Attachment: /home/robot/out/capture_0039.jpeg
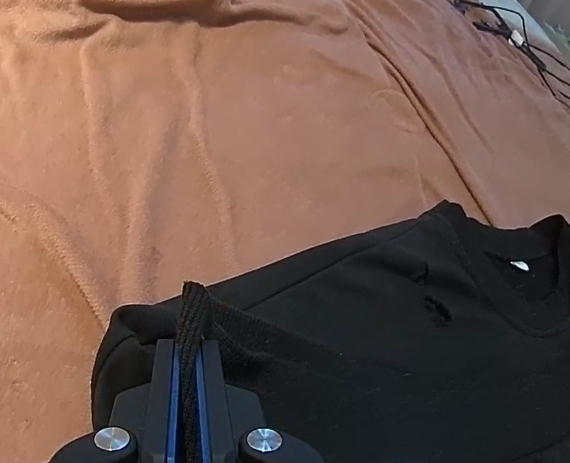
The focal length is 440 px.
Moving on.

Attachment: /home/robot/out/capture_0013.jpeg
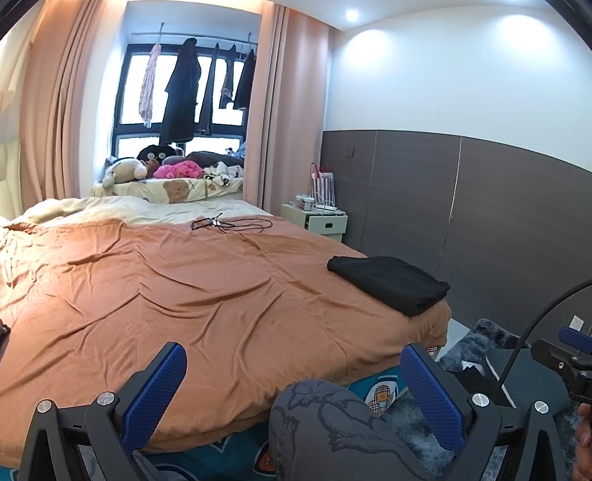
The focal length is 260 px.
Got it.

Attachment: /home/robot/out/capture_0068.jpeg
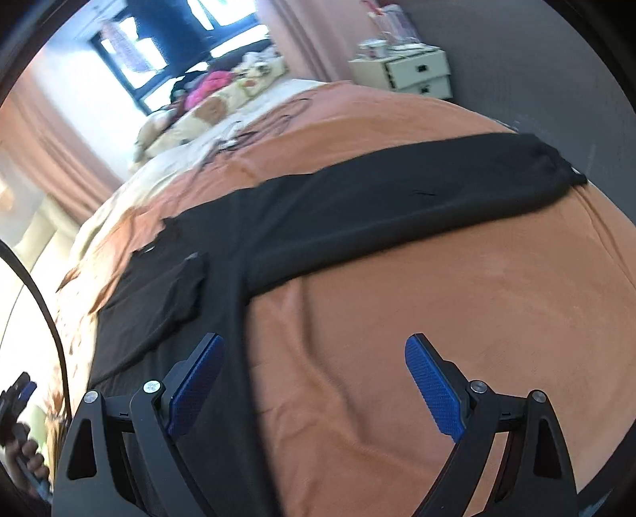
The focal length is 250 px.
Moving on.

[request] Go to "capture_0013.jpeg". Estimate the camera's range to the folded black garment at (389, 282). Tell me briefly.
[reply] The estimated depth of the folded black garment at (389, 282) from the camera is 0.665 meters.
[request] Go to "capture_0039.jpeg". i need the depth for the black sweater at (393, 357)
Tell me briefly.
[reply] The estimated depth of the black sweater at (393, 357) from the camera is 0.211 meters.
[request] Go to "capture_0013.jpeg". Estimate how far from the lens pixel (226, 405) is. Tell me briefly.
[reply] Pixel (226, 405) appears at a camera distance of 0.291 meters.
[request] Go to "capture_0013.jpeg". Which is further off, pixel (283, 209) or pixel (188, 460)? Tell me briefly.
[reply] Between pixel (283, 209) and pixel (188, 460), the one lying at greater depth is pixel (283, 209).
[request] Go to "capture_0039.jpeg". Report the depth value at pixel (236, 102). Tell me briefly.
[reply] The z-distance from the camera to pixel (236, 102) is 0.297 meters.
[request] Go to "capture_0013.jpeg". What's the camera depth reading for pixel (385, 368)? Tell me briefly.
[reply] From where the picture was taken, pixel (385, 368) is about 0.482 meters away.
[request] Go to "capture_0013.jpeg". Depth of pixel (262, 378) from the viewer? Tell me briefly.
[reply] In camera coordinates, pixel (262, 378) has a depth of 0.343 meters.
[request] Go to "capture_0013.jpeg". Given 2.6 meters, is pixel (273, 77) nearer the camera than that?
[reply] Yes
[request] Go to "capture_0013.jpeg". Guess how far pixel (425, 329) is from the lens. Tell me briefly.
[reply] The z-distance from the camera to pixel (425, 329) is 0.573 meters.
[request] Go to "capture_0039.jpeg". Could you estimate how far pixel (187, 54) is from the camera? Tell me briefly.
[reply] The depth of pixel (187, 54) is 0.303 meters.
